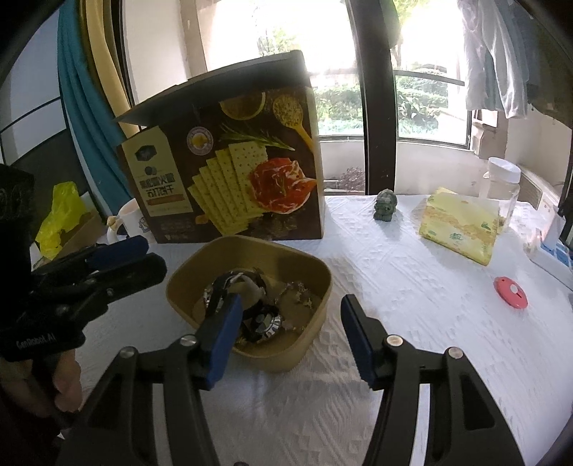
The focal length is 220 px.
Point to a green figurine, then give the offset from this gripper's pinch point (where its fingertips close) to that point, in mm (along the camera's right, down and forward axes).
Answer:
(386, 204), offset (149, -91, 187)

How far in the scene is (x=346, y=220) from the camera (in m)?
0.350

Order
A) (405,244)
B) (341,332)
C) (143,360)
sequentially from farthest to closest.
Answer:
(405,244), (341,332), (143,360)

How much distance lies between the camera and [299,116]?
0.221 meters

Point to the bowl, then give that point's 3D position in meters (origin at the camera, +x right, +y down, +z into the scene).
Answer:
(279, 358), at (-0.008, 0.089, 0.148)

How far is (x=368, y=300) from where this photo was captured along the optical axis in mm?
223

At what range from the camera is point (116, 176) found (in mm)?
502

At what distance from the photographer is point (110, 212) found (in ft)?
1.854

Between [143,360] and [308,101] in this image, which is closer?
[143,360]

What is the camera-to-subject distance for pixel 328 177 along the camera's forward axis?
1884 millimetres

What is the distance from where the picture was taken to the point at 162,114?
8.83 inches

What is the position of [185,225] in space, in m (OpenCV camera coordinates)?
(-0.178, -0.025, 0.345)

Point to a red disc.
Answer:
[510, 292]

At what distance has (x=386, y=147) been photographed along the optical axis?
433mm

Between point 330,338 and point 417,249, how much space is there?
17.4cm

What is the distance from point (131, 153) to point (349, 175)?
173.7 centimetres

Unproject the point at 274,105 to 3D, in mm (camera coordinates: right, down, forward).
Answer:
(-17, -152, 215)

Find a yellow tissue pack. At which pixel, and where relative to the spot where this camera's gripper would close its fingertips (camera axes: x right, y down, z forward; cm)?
(460, 224), offset (22.6, -5.7, 9.8)

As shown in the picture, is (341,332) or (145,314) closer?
(341,332)

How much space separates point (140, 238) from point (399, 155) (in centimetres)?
198.5

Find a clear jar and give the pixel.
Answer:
(501, 186)

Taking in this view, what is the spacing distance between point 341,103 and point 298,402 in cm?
212.0
